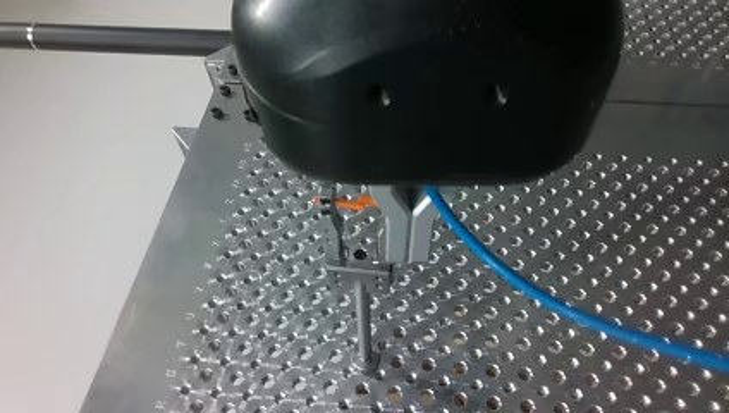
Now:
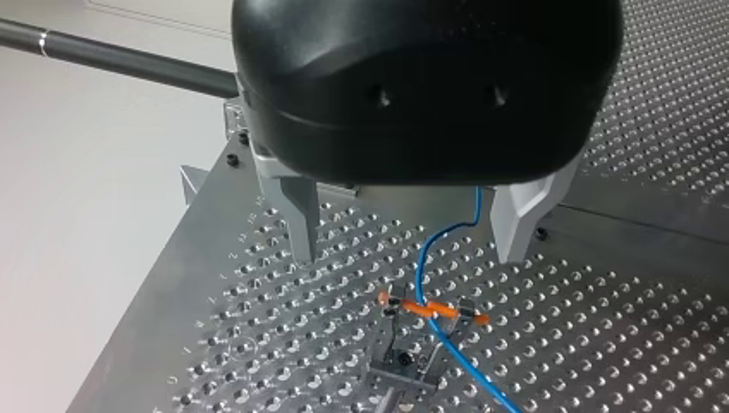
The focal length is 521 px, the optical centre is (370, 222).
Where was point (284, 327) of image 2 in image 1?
[283, 256]
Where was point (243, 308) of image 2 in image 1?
[244, 246]
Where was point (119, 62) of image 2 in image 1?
[102, 41]
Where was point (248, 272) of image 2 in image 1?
[245, 214]
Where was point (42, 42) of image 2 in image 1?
[29, 36]
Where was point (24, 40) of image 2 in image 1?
[13, 38]
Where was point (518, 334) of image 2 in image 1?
[505, 228]
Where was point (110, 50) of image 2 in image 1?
[92, 31]
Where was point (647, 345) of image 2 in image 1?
[636, 217]
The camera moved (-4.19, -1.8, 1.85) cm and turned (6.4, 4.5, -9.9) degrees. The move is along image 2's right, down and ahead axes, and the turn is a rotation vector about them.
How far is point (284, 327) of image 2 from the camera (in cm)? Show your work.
In image 1: (283, 256)
Lens distortion: small
Corrected for the turn = (283, 256) rotated by (-6.4, -4.5, 9.9) degrees = (229, 296)
Parallax in x = 229 - 284 = -55 px
Pixels from centre = 229 - 370 = -141 px
Depth = (focal length · move right - pixels from centre · move ahead) / parallax = (521 · (-4.19) - (-141) · 1.85) / (-55) = (-2182.99 - (-260.85)) / (-55) = -1922.14 / (-55) = 34.9 cm
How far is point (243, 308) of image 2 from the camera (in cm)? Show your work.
In image 1: (244, 246)
Lens distortion: small
Corrected for the turn = (244, 246) rotated by (-6.4, -4.5, 9.9) degrees = (191, 279)
Parallax in x = 191 - 243 = -52 px
Pixels from centre = 191 - 370 = -179 px
Depth = (focal length · move right - pixels from centre · move ahead) / parallax = (521 · (-4.19) - (-179) · 1.85) / (-52) = (-2182.99 - (-331.15)) / (-52) = -1851.84 / (-52) = 35.6 cm
